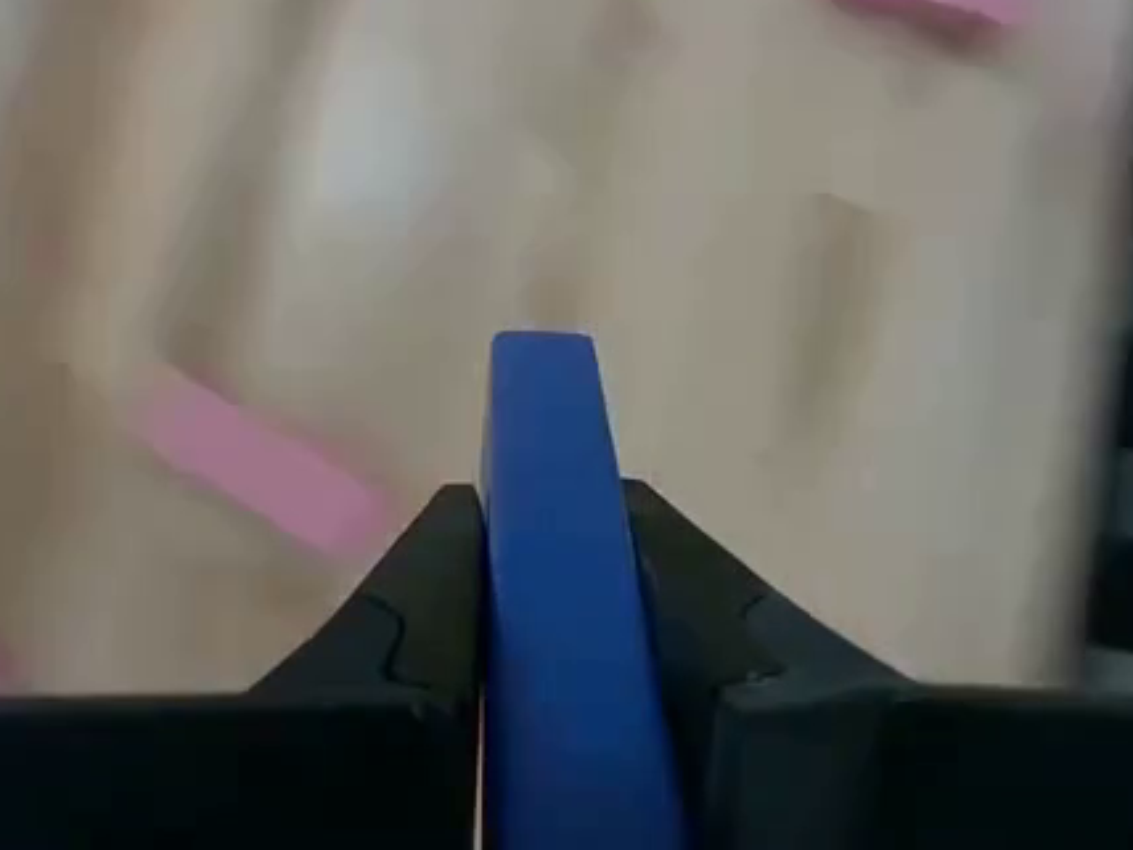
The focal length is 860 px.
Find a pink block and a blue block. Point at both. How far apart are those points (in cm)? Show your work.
Pink block: pixel (205, 435), depth ≈ 25.4 cm
Blue block: pixel (583, 787), depth ≈ 6.2 cm
Difference across the image ≈ 8.5 cm
Depth difference = 25.4 - 6.2 = 19.2 cm
Total distance = sqrt(difference across the image^2 + depth difference^2) = sqrt(8.5^2 + 19.2^2) = 21.0 cm
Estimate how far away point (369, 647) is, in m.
0.07
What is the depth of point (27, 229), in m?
0.25
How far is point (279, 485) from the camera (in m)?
0.26
